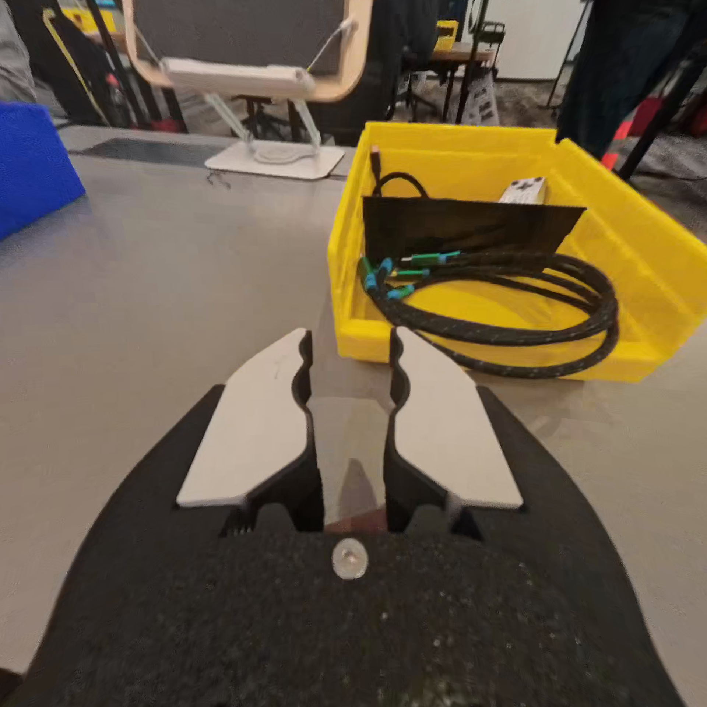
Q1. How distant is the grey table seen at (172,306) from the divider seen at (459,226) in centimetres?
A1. 28.4cm.

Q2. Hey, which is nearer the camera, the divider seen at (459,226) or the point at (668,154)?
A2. The divider seen at (459,226).

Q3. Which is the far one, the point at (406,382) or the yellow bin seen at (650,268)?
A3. The yellow bin seen at (650,268).

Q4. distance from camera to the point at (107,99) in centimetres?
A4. 113.9cm.

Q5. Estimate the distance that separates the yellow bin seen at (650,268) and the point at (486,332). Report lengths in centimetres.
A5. 12.1cm.

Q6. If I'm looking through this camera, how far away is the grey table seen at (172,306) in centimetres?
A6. 28.4cm.

